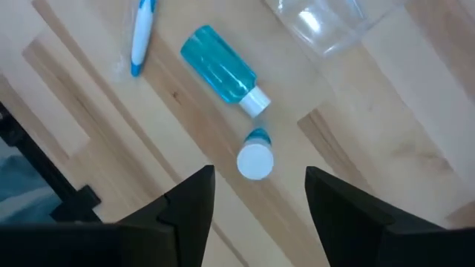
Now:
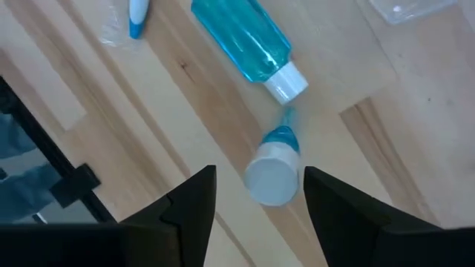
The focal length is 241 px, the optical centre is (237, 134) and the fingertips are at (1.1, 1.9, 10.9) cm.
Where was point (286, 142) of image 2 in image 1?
[262, 137]
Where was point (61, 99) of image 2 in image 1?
[68, 129]
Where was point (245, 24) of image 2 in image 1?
[222, 62]
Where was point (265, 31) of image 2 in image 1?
[237, 67]
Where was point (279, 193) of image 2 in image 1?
[261, 169]
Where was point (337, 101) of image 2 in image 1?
[294, 113]
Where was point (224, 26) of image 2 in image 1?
[206, 65]
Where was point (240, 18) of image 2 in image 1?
[218, 58]
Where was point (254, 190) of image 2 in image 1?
[243, 170]
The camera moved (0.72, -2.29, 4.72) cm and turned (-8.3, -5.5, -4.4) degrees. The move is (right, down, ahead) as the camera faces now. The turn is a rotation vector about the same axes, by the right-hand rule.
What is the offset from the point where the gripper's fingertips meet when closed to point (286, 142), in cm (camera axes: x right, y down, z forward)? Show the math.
Match in image 1: (262, 137)
Lens distortion: small
With the camera's turn undone = (262, 137) rotated by (8.3, 5.5, 4.4) degrees = (287, 105)
Shift in y = 105 - 142 = -37 px
Pixels from centre = 105 - 134 = -29 px
Depth = (focal length · move down - pixels from centre · move ahead) / shift = (241 · (-2.29) - (-29) · 4.72) / (-37) = (-551.89 - (-136.88)) / (-37) = -415.01 / (-37) = 11.2 cm
Right of the camera = (x - centre x) · depth / focal length = (286 - 237) · 11.2 / 241 = 2.3 cm
Down from the camera = (y - centre y) · depth / focal length = (142 - 134) · 11.2 / 241 = 0.4 cm
Offset = (right, down, depth) - fingertips = (2.3, 0.4, 11.2) - (1.1, 1.9, 10.9) = (1.2, -1.5, 0.3) cm
Is that point where the fingertips would close? maybe
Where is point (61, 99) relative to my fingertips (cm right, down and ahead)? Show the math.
Match in image 1: (68, 129)
Lens distortion: small
With the camera's turn undone = (68, 129) rotated by (8.3, 5.5, 4.4) degrees = (100, 83)
Shift in x = 100 - 61 = 39 px
Pixels from centre = 100 - 237 = -137 px
Depth = (focal length · move right - pixels from centre · move ahead) / shift = (241 · 0.72 - (-137) · 4.72) / 39 = (173.52 - (-646.64)) / 39 = 820.16 / 39 = 21.0 cm
Right of the camera ≈ -15.5 cm
Down from the camera ≈ -3.1 cm
Offset = (right, down, depth) - fingertips = (-15.5, -3.1, 21.0) - (1.1, 1.9, 10.9) = (-16.6, -5.0, 10.1) cm
Is that point where the fingertips would close? no
